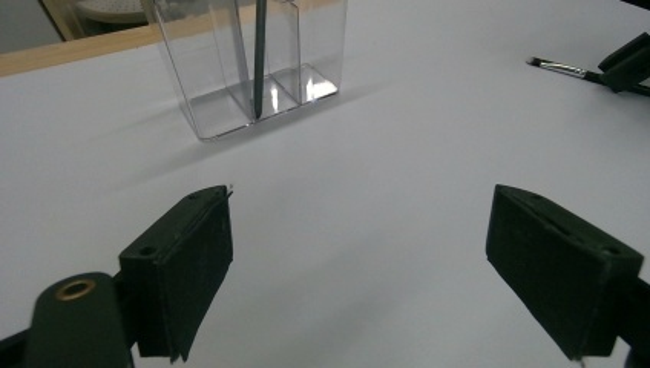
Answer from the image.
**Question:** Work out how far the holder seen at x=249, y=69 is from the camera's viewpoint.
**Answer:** Approx. 0.226 m.

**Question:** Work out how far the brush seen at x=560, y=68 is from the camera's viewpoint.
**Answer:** Approx. 0.332 m.

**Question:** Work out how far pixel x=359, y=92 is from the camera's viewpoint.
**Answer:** Approx. 0.296 m.

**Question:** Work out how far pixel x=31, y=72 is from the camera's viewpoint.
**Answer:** Approx. 0.301 m.

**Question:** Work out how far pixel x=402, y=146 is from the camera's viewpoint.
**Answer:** Approx. 0.252 m.

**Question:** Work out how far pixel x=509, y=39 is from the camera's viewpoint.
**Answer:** Approx. 0.374 m.

